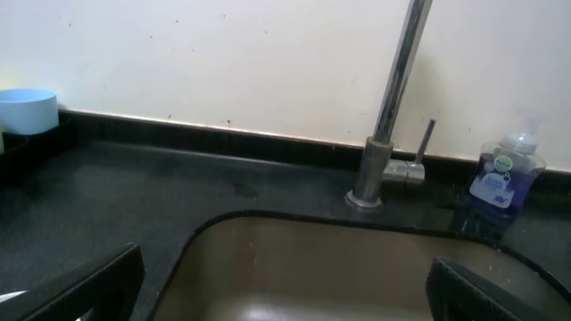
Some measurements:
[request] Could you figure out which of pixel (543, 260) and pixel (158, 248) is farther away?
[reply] pixel (543, 260)
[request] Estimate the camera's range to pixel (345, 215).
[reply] 40 cm
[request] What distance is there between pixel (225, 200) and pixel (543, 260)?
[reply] 41 cm
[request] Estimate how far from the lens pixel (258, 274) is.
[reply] 43 cm
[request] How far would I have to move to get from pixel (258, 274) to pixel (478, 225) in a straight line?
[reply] 32 cm
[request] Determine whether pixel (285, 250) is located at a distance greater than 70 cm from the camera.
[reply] no
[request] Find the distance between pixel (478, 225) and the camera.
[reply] 41 cm
